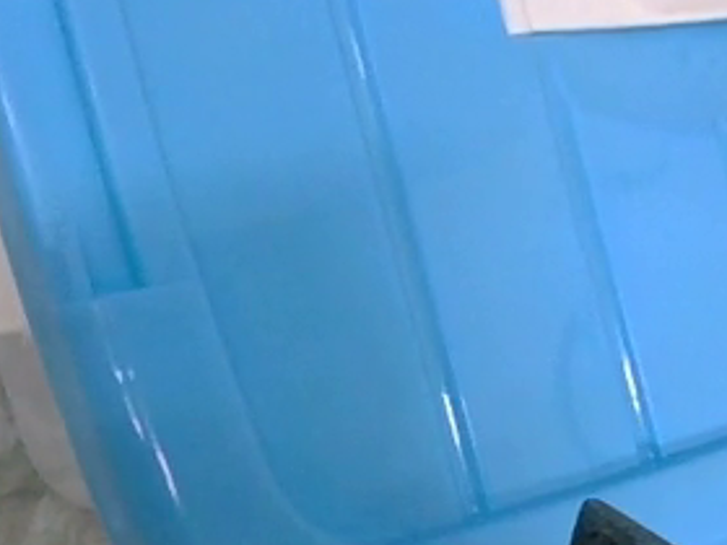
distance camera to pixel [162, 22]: 18 centimeters.
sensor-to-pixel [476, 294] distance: 21 centimeters.
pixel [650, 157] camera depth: 23 centimeters.
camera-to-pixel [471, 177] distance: 21 centimeters.
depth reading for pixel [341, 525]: 18 centimeters.
